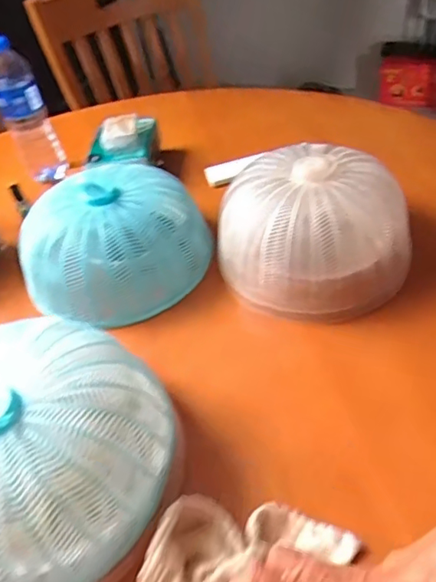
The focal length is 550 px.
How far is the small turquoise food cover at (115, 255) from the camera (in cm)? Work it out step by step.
Opposite edges: (17, 244), (214, 244)
Actual size ≈ 24.9 cm
Size in the image = 214 − 17 = 197 px
Distance = focal length × actual size / size in the image = 550 × 24.9 / 197 = 69.5 cm
